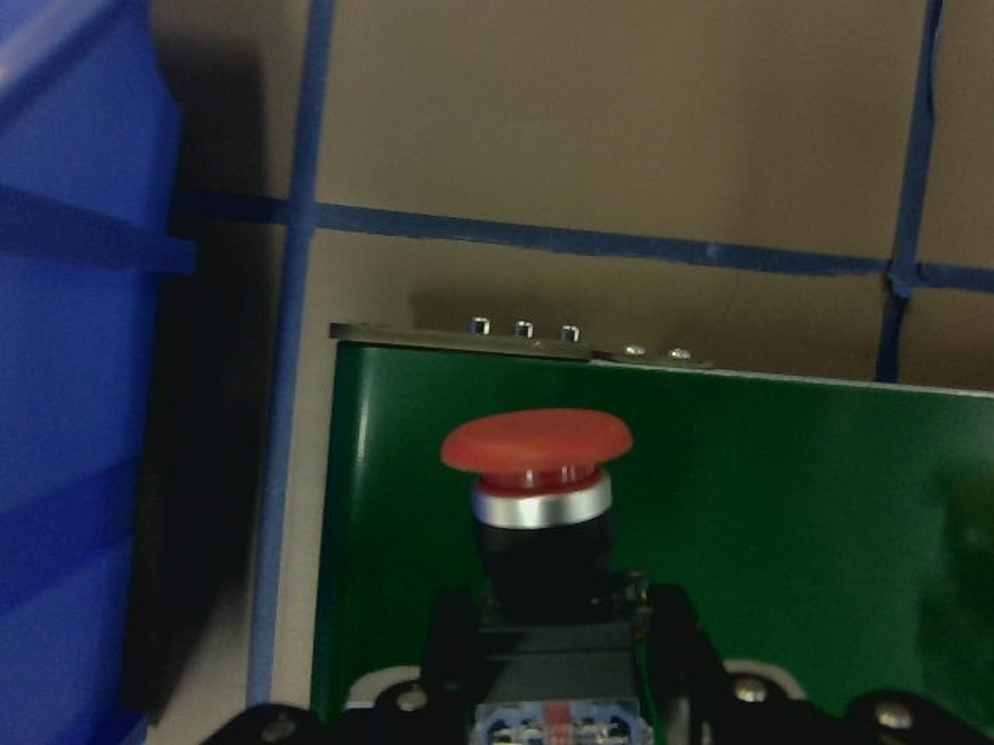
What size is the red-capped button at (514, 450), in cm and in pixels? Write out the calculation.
Actual size ≈ 4.1 cm
Endpoints: (441, 456), (630, 442)
Size in the image = √((630 − 441)² + (456 − 442)²) = 190 px
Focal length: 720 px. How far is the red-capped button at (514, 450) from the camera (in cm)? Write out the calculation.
Depth = focal length × actual size / size in the image = 720 × 4.1 / 190 = 15.5 cm
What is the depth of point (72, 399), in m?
0.223
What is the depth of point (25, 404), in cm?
19.8
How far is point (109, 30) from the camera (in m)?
0.203
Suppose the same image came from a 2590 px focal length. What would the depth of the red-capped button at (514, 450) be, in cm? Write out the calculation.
Depth = focal length × actual size / size in the image = 2590 × 4.1 / 190 = 55.9 cm
